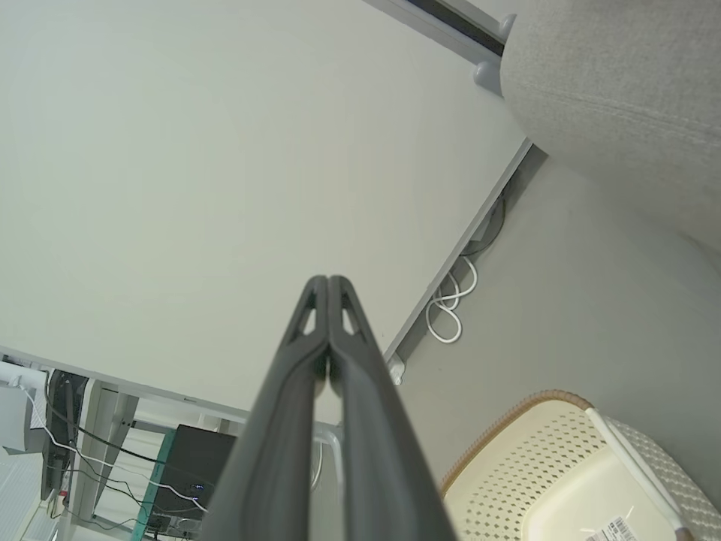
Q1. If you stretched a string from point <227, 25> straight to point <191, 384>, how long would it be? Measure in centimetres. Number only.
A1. 81.8

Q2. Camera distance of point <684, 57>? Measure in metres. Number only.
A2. 0.197

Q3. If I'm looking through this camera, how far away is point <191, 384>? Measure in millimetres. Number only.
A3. 929

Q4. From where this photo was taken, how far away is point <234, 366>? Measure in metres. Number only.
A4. 0.918

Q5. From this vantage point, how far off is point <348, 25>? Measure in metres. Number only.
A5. 0.596

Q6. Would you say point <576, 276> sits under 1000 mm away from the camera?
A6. Yes

